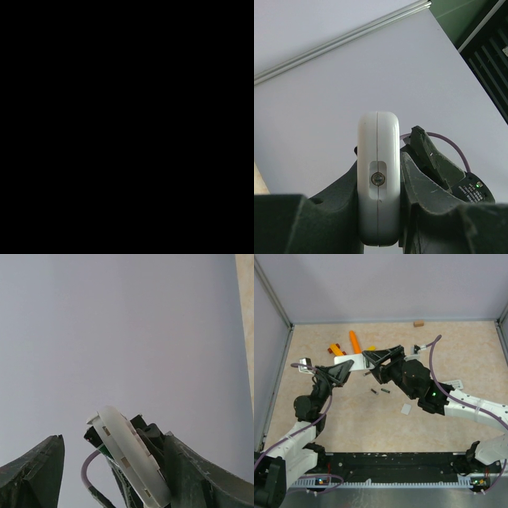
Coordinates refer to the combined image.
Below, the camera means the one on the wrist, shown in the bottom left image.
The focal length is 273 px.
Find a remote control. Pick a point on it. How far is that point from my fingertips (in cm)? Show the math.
Where the fingertips would meet: at (112, 440), depth ~ 14.9 cm
Remote control: at (129, 461), depth ~ 11.8 cm
Ahead = object depth - fingertip depth = 11.8 - 14.9 = -3.1 cm
Right of the fingertips ~ 0.8 cm
Down from the fingertips ~ 0.5 cm
Distance = sqrt(ahead**2 + right**2 + down**2) = sqrt((-3.1)**2 + 0.8**2 + 0.5**2) = 3.2 cm
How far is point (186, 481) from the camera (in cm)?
10.1
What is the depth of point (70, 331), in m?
0.672
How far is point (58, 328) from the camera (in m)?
0.671
